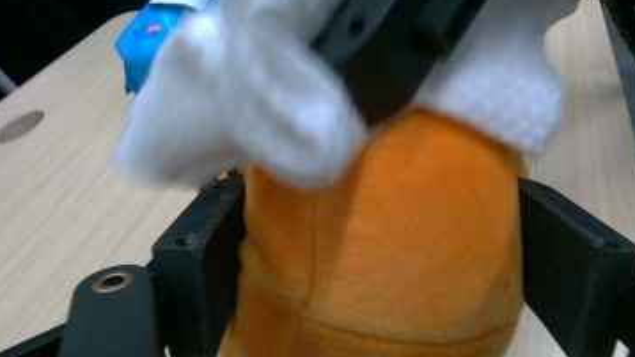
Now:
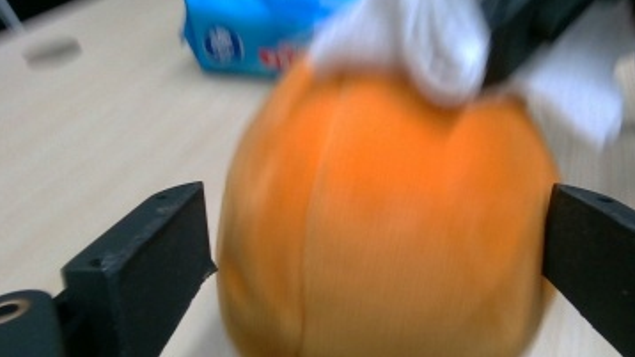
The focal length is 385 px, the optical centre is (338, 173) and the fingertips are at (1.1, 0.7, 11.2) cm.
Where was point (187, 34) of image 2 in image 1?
[131, 86]
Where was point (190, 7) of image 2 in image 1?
[126, 59]
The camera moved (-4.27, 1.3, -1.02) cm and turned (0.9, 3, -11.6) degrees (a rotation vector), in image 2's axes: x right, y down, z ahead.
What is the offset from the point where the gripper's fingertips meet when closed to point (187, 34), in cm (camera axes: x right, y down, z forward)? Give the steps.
Match in image 1: (131, 86)
Lens distortion: small
Without the rotation = (131, 86) rotated by (-0.9, -3, 11.6) degrees = (127, 47)
Disparity in x = 127 - 187 = -60 px
Pixels from centre = 127 - 338 = -211 px
Depth = (focal length * move right - pixels from centre * move ahead) / disparity = (385 * (-4.27) - (-211) * (-1.02)) / (-60) = (-1643.95 - 215.22) / (-60) = -1859.17 / (-60) = 31.0 cm
Right of the camera = (x - centre x) * depth / focal length = (187 - 338) * 31.0 / 385 = -12.2 cm
Down from the camera = (y - centre y) * depth / focal length = (34 - 173) * 31.0 / 385 = -11.2 cm
Offset = (right, down, depth) - fingertips = (-12.2, -11.2, 31.0) - (1.1, 0.7, 11.2) = (-13.3, -11.9, 19.8) cm
Would the fingertips close on that exact spot? no
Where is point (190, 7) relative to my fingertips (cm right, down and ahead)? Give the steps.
Match in image 1: (126, 59)
Lens distortion: small
Without the rotation = (126, 59) rotated by (-0.9, -3, 11.6) degrees = (128, 19)
Disparity in x = 128 - 190 = -62 px
Pixels from centre = 128 - 338 = -210 px
Depth = (focal length * move right - pixels from centre * move ahead) / disparity = (385 * (-4.27) - (-210) * (-1.02)) / (-62) = (-1643.95 - 214.2) / (-62) = -1858.15 / (-62) = 30.0 cm
Right of the camera = (x - centre x) * depth / focal length = (190 - 338) * 30.0 / 385 = -11.5 cm
Down from the camera = (y - centre y) * depth / focal length = (7 - 173) * 30.0 / 385 = -12.9 cm
Offset = (right, down, depth) - fingertips = (-11.5, -12.9, 30.0) - (1.1, 0.7, 11.2) = (-12.6, -13.6, 18.8) cm
Would the fingertips close on that exact spot? no
